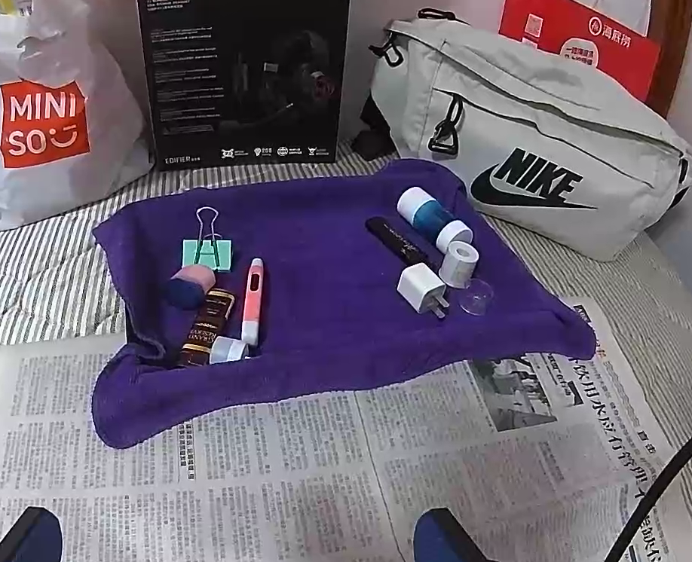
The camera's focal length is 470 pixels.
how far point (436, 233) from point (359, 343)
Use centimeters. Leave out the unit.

17.4

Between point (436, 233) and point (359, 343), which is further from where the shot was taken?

point (436, 233)

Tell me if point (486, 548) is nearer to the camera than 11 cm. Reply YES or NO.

NO

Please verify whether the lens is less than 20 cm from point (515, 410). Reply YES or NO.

NO

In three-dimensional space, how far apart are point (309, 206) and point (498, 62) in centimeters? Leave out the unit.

26.8

